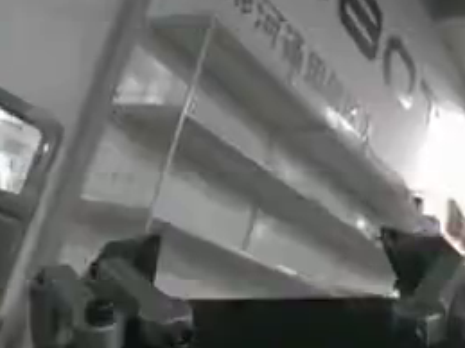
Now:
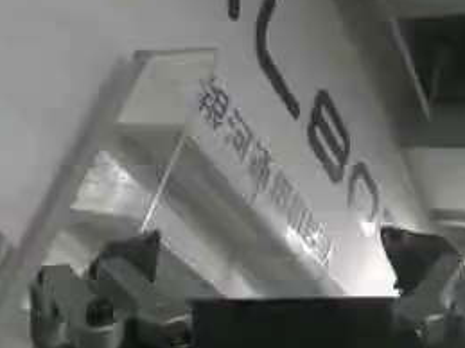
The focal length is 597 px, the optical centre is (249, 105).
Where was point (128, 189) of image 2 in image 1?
[166, 80]
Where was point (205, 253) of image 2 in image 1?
[248, 137]
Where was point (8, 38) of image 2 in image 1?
out of view
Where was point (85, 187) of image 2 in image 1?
[124, 81]
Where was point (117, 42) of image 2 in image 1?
out of view
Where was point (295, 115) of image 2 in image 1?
out of view
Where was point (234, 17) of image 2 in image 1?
out of view
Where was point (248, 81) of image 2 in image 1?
out of view
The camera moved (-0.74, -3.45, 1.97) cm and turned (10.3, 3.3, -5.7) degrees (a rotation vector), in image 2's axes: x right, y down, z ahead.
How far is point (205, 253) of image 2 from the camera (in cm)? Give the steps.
Match in image 1: (248, 137)
Lens distortion: small
Corrected for the turn = (248, 137) rotated by (-10.3, -3.3, 5.7) degrees = (204, 245)
Parallax in y = 245 - 253 = -8 px, too small to triangulate
Depth ≈ 265.8 cm
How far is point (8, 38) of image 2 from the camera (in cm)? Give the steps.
Match in image 1: out of view, so can't triangulate
Depth ≈ 176.4 cm
